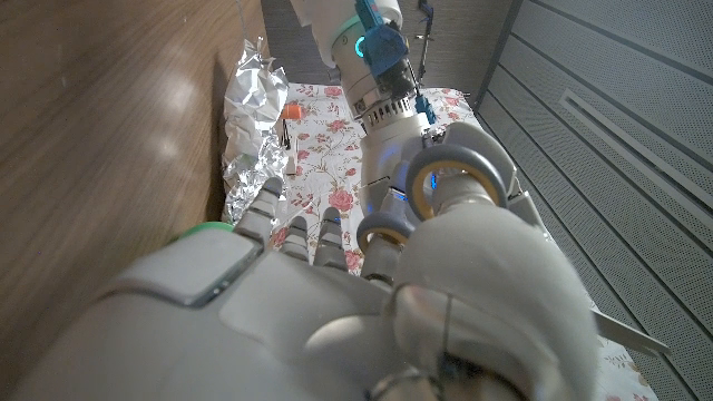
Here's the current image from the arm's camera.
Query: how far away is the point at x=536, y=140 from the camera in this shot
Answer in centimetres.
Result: Estimated at 166 cm.
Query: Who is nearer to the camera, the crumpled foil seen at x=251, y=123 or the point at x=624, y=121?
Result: The crumpled foil seen at x=251, y=123 is in front.
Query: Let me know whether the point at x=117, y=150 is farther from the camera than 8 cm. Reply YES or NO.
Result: YES
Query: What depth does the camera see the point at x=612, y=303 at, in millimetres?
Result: Depth: 1229 mm.
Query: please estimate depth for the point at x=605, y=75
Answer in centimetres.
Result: It's roughly 124 cm from the lens.
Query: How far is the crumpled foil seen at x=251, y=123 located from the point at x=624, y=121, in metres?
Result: I get 1.63 m.
